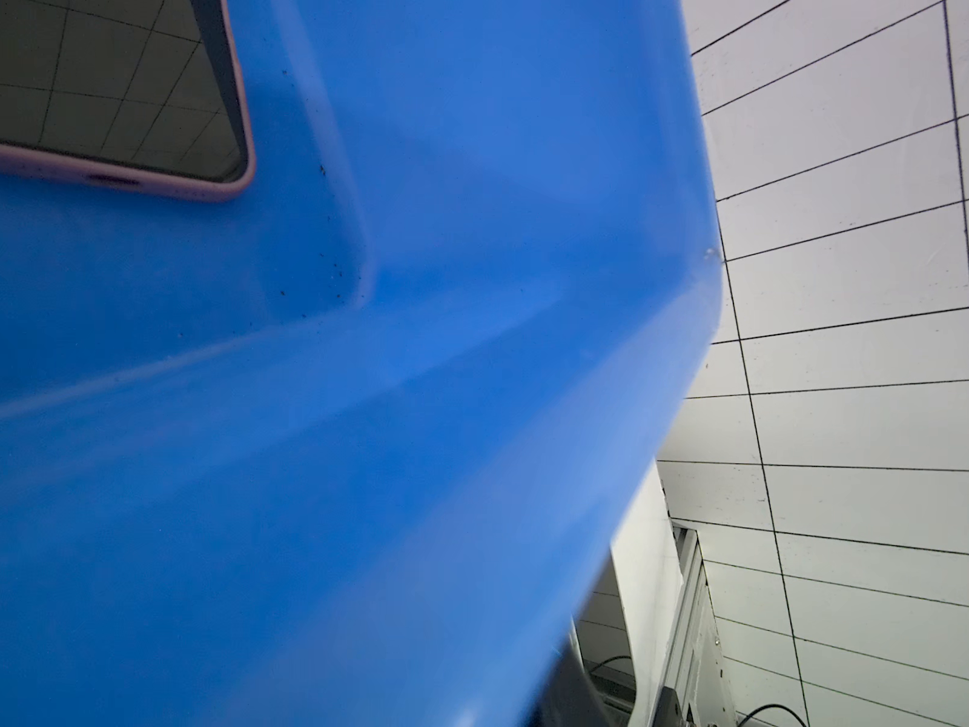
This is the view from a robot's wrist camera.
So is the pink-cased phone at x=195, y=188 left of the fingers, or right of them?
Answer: left
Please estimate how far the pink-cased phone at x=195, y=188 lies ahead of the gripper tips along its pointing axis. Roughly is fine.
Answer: 0.06 m
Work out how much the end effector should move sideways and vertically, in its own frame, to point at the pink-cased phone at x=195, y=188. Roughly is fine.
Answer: left by 0.07 m and up by 0.08 m
